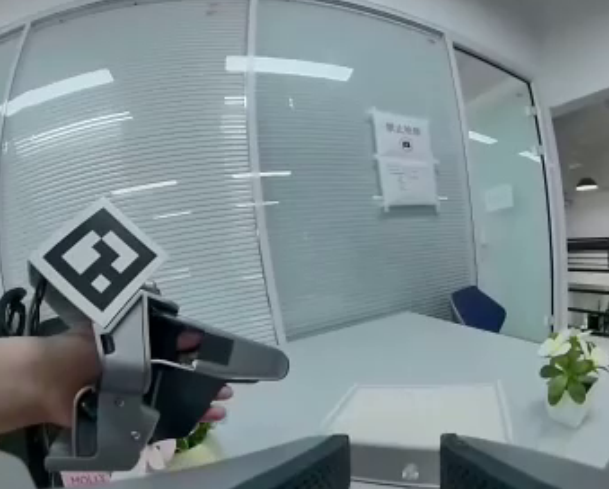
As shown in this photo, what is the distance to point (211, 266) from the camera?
1.040 meters

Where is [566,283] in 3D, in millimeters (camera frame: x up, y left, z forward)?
(-204, -2034, 1488)

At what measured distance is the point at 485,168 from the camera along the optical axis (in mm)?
1535

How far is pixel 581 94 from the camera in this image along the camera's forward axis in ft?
4.355

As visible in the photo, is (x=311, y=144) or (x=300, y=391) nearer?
(x=300, y=391)

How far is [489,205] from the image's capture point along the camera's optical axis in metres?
1.525

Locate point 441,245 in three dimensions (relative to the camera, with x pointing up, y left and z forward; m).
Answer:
(0.016, -0.685, 1.275)

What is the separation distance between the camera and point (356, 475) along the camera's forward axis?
0.871 ft

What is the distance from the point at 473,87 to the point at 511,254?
1207mm

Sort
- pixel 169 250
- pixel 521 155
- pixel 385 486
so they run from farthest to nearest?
pixel 521 155
pixel 169 250
pixel 385 486

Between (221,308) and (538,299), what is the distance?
2.211 meters

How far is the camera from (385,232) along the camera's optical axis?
1.213 meters

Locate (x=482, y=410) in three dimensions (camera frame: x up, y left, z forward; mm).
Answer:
(-208, -218, 250)

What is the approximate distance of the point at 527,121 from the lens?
5.522ft

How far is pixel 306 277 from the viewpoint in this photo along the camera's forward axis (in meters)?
1.114

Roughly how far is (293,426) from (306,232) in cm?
78.9

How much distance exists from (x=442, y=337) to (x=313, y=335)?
1.782ft

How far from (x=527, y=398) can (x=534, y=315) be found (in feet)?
6.273

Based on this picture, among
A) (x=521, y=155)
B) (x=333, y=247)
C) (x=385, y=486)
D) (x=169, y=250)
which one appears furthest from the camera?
(x=521, y=155)

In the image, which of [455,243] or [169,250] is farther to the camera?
[455,243]

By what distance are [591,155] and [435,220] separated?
10.350ft

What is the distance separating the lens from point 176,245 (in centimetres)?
102.4

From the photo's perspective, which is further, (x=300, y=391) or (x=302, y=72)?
(x=302, y=72)
